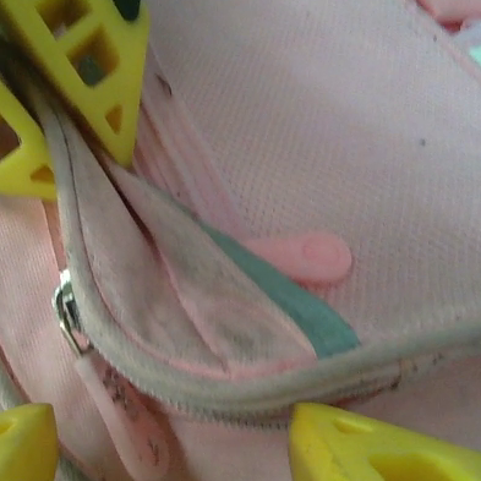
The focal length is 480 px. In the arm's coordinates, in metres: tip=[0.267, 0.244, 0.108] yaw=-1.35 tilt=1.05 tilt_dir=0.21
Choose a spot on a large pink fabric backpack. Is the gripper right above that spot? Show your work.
Large pink fabric backpack: at (331, 228)
Where the gripper would land: (174, 435)
Offset right in the image: about 0.039 m
Offset up in the image: about 0.048 m
Image right, in the arm's axes = (cos(yaw), sin(yaw)) = (cos(-1.35), sin(-1.35)) = (0.219, -0.976)
Image up, in the arm's axes = (-sin(yaw), cos(yaw)) = (0.976, 0.219)
Move = offset right * image right + offset up * image up = 0.039 * (0.219, -0.976) + 0.048 * (0.976, 0.219) = (0.055, -0.028) m
Goal = tip + move = (0.267, 0.244) + (0.055, -0.028) = (0.322, 0.216) m
Distance to move = sqrt(0.055^2 + (-0.028)^2) = 0.062 m
Lined up (within 0.02 m)? 0.062 >= 0.02, so no
